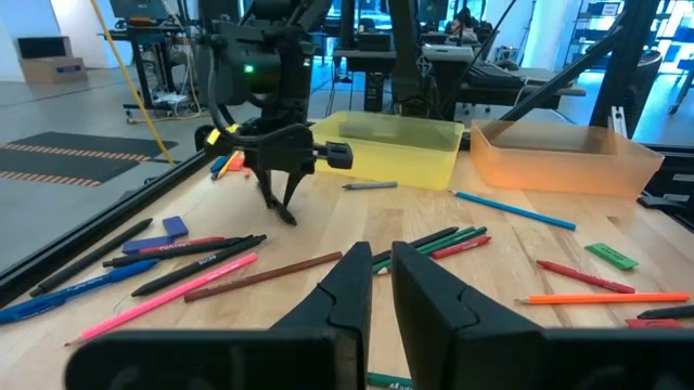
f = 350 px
the point at (341, 254) depth value: 388 mm
the counter near (477, 309) depth value: 64 mm
the yellow bin near (392, 148) depth value: 549 mm
